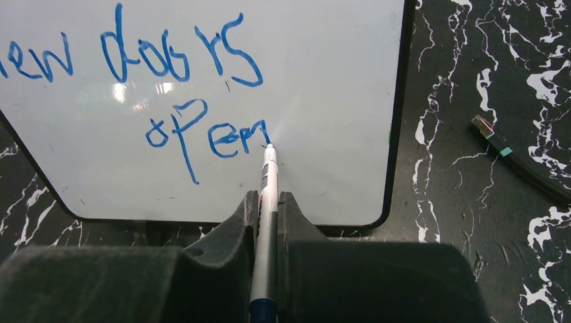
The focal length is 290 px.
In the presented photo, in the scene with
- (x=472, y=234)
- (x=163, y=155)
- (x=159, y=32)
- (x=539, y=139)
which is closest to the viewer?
(x=159, y=32)

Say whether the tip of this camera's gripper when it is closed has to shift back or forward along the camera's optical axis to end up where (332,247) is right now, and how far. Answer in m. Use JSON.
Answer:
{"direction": "back", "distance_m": 0.116}

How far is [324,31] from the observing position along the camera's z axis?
0.17 meters

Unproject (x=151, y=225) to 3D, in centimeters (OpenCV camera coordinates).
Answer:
(-13.6, 6.1, 29.2)

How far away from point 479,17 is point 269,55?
29.6cm

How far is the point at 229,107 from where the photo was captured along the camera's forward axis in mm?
197

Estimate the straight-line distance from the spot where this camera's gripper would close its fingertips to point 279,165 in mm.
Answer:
71

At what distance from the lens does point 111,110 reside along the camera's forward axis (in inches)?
8.24

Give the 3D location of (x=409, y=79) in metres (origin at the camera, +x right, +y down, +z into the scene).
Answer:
(0.133, -0.092, 0.314)

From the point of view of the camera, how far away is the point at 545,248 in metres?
0.23

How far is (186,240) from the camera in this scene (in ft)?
0.93

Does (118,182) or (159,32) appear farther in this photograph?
(118,182)

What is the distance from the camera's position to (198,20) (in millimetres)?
169

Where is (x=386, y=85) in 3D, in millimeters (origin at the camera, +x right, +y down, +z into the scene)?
(61, -48, 178)

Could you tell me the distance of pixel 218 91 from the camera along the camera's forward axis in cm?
19.2

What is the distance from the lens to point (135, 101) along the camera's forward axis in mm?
203

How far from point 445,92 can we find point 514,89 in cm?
6.5

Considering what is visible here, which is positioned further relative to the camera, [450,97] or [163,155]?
[450,97]

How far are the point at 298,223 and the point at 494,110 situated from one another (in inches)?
11.17

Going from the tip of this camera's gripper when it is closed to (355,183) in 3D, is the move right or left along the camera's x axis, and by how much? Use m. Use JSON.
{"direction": "right", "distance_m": 0.060}

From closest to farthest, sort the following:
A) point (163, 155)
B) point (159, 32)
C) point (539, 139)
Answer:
point (159, 32) → point (163, 155) → point (539, 139)

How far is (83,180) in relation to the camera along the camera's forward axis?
0.25 m

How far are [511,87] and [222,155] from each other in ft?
0.96

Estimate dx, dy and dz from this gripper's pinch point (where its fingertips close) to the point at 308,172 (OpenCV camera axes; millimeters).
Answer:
(24, -12, 69)

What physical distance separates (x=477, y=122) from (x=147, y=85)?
0.28 m

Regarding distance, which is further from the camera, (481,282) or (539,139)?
(539,139)

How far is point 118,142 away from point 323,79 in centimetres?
16.4
